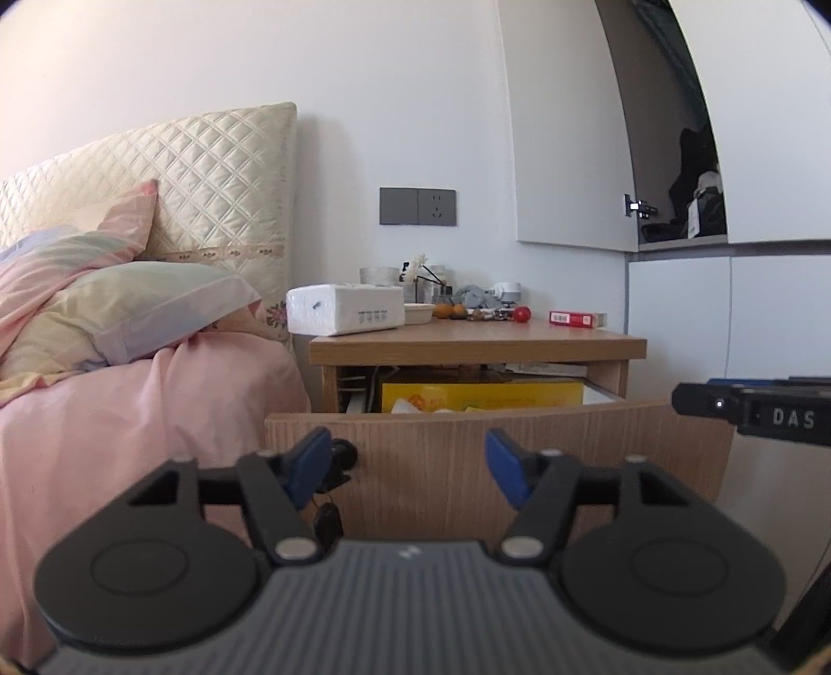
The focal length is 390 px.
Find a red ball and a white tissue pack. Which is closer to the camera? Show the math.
Red ball: at (523, 313), depth ~ 63.7 cm
White tissue pack: at (345, 309), depth ~ 43.1 cm
Comparison: 43.1 < 63.7
Answer: white tissue pack
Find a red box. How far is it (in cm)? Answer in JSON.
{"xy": [577, 318], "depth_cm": 56.1}
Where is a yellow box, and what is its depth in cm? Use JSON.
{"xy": [483, 395], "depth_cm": 45.9}
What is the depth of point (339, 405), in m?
0.43
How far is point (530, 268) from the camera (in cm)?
86.1
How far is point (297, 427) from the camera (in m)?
0.23
